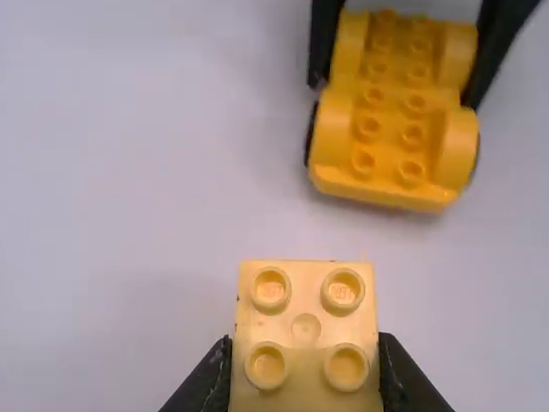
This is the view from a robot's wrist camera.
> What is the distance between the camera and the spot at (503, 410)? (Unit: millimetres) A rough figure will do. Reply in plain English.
From the look of it, the spot at (503, 410) is 121 millimetres from the camera.
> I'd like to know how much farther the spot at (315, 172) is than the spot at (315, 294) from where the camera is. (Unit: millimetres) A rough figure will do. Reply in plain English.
Relative to the spot at (315, 294), the spot at (315, 172) is further back by 53 millimetres.
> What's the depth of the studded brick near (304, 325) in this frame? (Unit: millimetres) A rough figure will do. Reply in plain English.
The image puts the studded brick near (304, 325) at a depth of 88 millimetres.
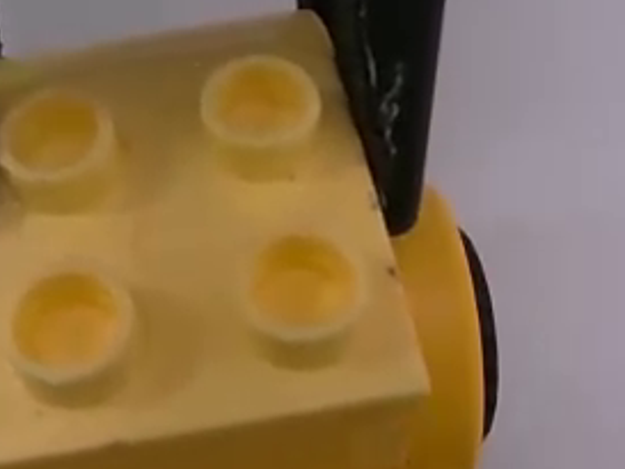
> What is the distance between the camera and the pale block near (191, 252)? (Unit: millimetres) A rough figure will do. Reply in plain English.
From the look of it, the pale block near (191, 252) is 74 millimetres from the camera.
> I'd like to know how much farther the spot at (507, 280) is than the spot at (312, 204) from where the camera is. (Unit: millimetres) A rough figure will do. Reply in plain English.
Relative to the spot at (312, 204), the spot at (507, 280) is further back by 52 millimetres.
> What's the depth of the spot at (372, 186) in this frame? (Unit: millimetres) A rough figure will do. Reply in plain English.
The image puts the spot at (372, 186) at a depth of 77 millimetres.
